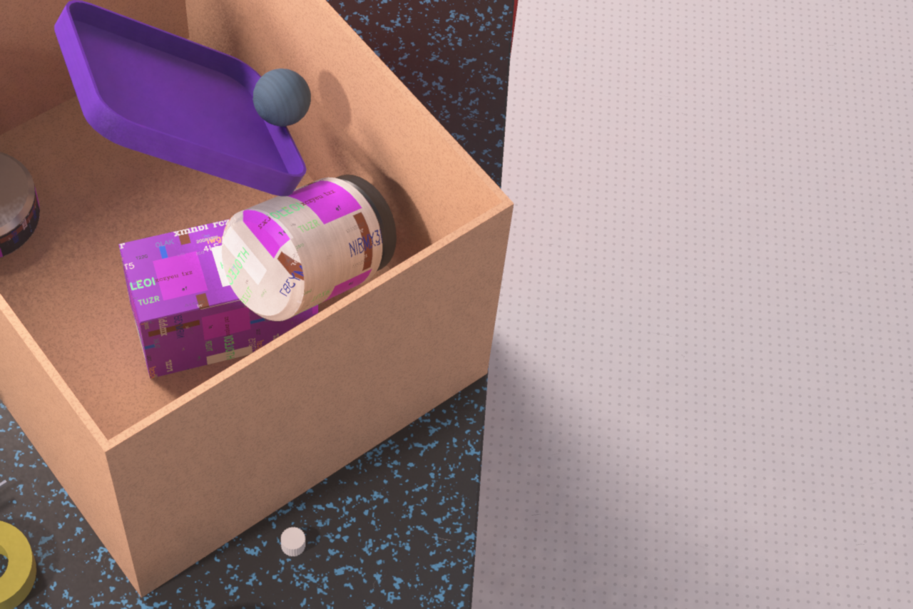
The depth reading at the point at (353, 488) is 121.1 cm.
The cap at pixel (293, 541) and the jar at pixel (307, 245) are 21.1 cm apart.
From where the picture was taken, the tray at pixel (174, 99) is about 115.0 cm away.
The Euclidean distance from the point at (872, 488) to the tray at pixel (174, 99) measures 122.0 cm.
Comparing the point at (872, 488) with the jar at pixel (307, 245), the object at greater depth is the point at (872, 488).
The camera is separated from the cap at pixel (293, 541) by 117.4 cm.
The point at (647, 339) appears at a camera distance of 217.4 cm.
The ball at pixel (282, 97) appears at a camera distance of 115.4 cm.
